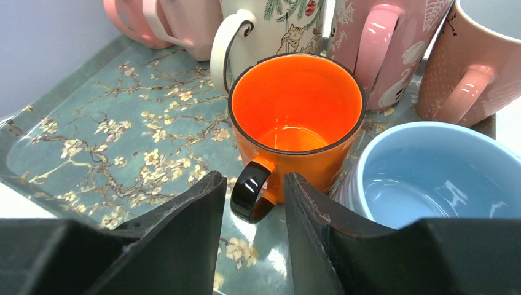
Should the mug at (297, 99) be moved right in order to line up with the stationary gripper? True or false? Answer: false
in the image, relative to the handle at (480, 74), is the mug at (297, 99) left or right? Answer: left
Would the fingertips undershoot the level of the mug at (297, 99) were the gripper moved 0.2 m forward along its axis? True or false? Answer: false
